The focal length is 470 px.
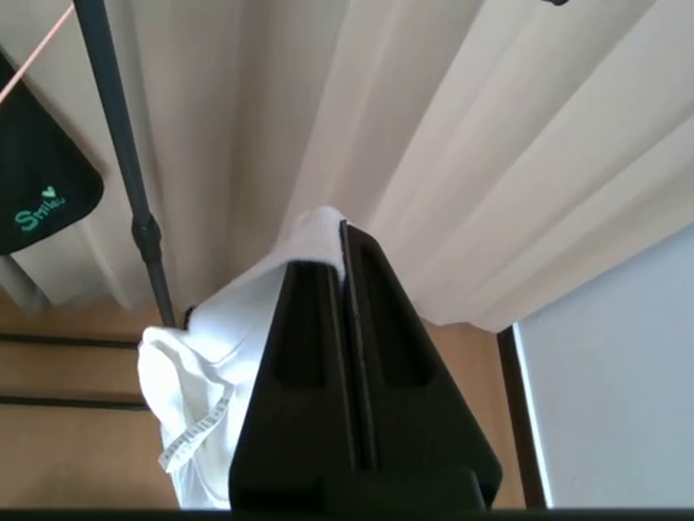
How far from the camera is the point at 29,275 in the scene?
1.041 metres

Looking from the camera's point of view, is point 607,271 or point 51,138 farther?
point 607,271

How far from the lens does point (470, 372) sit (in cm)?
150.5

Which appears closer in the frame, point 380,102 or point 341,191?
point 380,102

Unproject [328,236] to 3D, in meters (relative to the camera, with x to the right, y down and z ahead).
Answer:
(-0.005, -0.006, 0.118)

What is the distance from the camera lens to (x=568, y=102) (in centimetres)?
67.2

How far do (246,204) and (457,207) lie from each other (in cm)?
41.2

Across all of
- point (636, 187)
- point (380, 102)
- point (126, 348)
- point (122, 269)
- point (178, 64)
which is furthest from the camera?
point (126, 348)

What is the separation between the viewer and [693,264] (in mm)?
968

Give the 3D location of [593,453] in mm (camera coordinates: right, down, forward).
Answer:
(574, 453, 1161)

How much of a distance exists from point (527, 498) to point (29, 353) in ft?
4.667

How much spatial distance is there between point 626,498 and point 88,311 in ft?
4.569

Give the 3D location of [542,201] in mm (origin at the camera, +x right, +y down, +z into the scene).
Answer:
(358, -108, 910)

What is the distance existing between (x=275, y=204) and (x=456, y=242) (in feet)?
1.356

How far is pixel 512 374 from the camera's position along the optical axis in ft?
4.860

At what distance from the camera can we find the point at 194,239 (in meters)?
1.012

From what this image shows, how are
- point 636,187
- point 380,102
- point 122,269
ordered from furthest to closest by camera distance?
point 122,269 → point 636,187 → point 380,102

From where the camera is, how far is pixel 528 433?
138.5 cm

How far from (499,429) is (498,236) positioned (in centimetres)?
69.3

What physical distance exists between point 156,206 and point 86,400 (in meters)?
0.656

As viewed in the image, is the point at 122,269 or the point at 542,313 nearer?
the point at 122,269

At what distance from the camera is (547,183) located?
2.802 ft

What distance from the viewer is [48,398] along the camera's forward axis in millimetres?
1141
